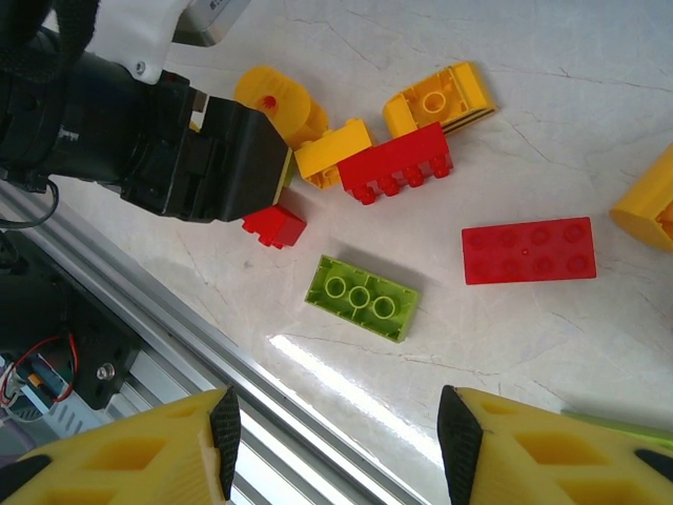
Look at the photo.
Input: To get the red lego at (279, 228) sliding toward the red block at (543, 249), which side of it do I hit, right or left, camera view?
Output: Left
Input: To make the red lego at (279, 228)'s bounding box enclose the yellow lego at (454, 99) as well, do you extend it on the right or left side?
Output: Right
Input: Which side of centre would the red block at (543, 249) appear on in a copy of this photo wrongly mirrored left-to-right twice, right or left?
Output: Right
